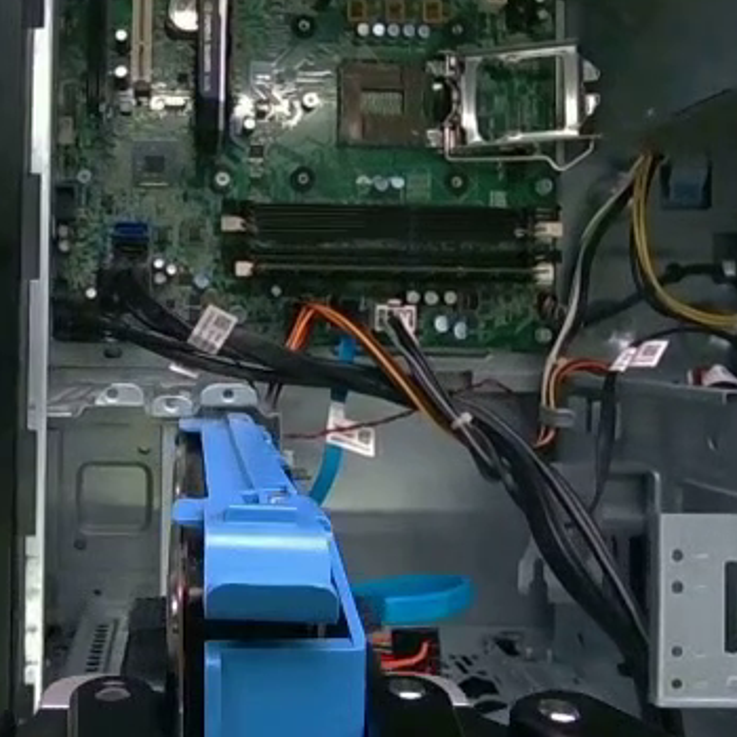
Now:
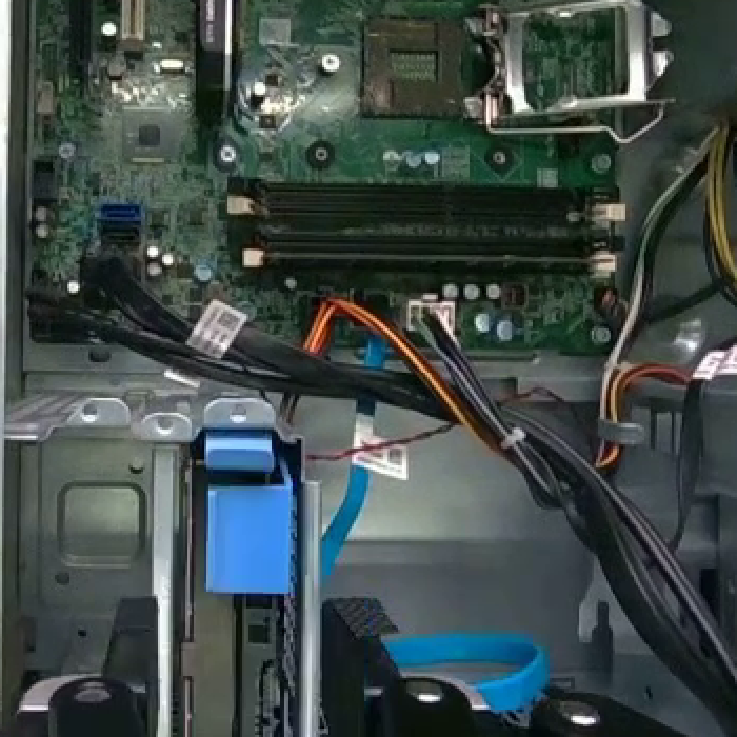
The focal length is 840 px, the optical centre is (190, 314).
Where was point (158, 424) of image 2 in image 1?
[166, 404]
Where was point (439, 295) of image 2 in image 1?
[402, 300]
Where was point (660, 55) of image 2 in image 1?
[590, 97]
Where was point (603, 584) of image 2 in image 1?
[533, 542]
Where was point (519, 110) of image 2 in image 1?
[472, 141]
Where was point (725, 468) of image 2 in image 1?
[635, 445]
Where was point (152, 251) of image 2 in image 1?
[158, 263]
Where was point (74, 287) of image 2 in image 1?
[92, 293]
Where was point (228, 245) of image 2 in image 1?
[222, 257]
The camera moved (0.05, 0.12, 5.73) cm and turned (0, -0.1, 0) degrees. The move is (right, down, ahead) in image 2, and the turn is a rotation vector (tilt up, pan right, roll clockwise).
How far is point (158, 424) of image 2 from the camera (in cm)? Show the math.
In image 1: (166, 404)
Lens distortion: small
Without the rotation = (166, 404) rotated by (0, 0.1, 0) degrees = (167, 404)
Shift in y = 404 - 424 = -20 px
Pixels from centre = 404 - 314 = 90 px
Depth = (focal length * move down - pixels from centre * move ahead) / shift = (840 * 0.12 - 90 * 5.73) / (-20) = (100.8 - 515.7) / (-20) = -414.9 / (-20) = 20.7 cm
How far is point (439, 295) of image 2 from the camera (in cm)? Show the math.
In image 1: (402, 300)
Lens distortion: small
Without the rotation = (402, 300) rotated by (0, 0.1, 0) degrees = (404, 300)
Shift in x = 404 - 439 = -35 px
Pixels from centre = 404 - 190 = 214 px
Depth = (focal length * move right - pixels from centre * move ahead) / shift = (840 * 0.05 - 214 * 5.73) / (-35) = (42 - 1226.22) / (-35) = -1184.22 / (-35) = 33.8 cm
